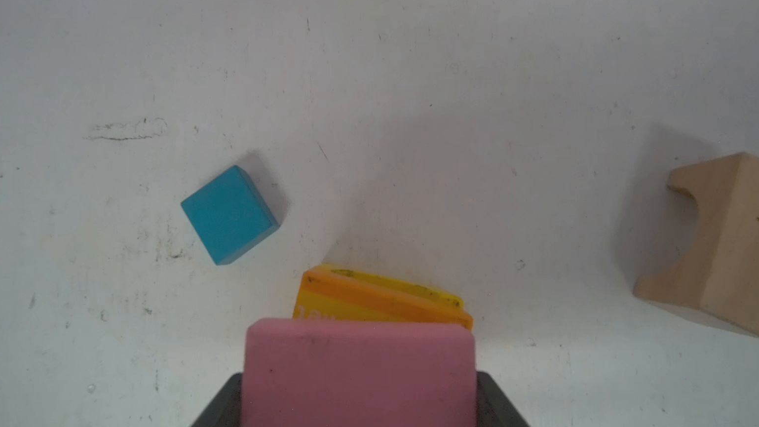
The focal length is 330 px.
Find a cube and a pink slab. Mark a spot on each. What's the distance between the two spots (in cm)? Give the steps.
Cube: at (227, 212), depth ~ 14.0 cm
Pink slab: at (359, 389), depth ~ 8.6 cm
Difference in the image plane ~ 6.9 cm
Depth difference = 14.0 - 8.6 = 5.4 cm
Straight-line distance = sqrt(difference in the image plane**2 + depth difference**2) = sqrt(6.9**2 + 5.4**2) = 8.8 cm
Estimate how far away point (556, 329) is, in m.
0.146
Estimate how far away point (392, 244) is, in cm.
15.1
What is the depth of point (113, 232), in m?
0.155
